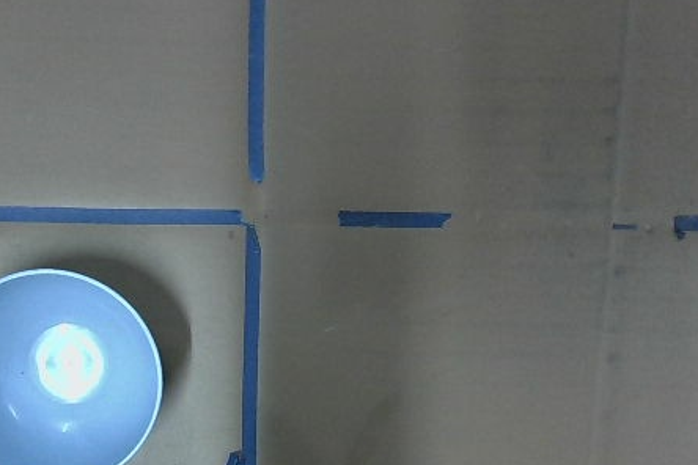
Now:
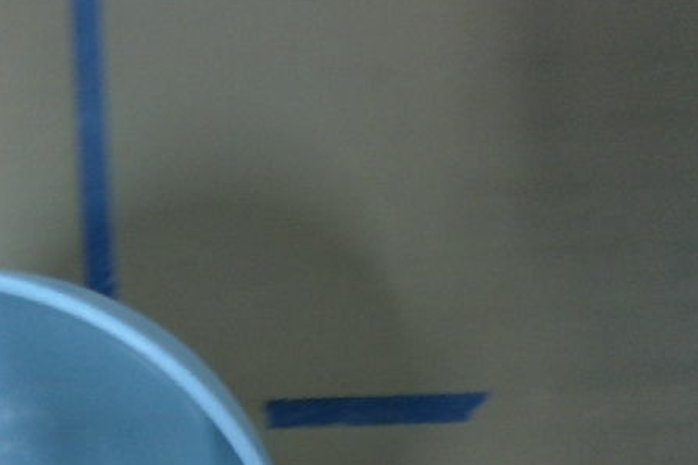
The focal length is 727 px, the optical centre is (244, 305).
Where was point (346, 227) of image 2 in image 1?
[388, 121]
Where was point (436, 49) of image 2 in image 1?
[440, 33]
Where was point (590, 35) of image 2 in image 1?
[514, 33]
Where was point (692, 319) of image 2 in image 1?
[554, 180]
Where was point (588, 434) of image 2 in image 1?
[501, 237]
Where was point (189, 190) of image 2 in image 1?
[308, 96]
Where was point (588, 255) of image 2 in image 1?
[506, 144]
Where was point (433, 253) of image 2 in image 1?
[431, 138]
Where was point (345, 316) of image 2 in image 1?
[384, 168]
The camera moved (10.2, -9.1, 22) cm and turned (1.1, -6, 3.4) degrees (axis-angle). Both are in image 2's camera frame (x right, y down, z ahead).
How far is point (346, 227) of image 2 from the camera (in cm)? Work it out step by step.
Match in image 1: (388, 121)
Lens distortion: small
Corrected for the turn = (388, 121) rotated by (-1.1, 6, -3.4) degrees = (457, 121)
Disparity in x = 457 - 346 = 111 px
Pixels from centre = 457 - 244 = 213 px
Depth = (focal length · move right - pixels from centre · move ahead) / disparity = (727 · 10.2 - 213 · 22) / 111 = (7415.4 - 4686) / 111 = 2729.4 / 111 = 24.6 cm
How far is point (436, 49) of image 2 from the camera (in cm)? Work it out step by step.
Match in image 1: (440, 33)
Lens distortion: small
Corrected for the turn = (440, 33) rotated by (-1.1, 6, -3.4) degrees = (506, 26)
Disparity in x = 506 - 436 = 70 px
Pixels from centre = 506 - 244 = 262 px
Depth = (focal length · move right - pixels from centre · move ahead) / disparity = (727 · 10.2 - 262 · 22) / 70 = (7415.4 - 5764) / 70 = 1651.4 / 70 = 23.6 cm
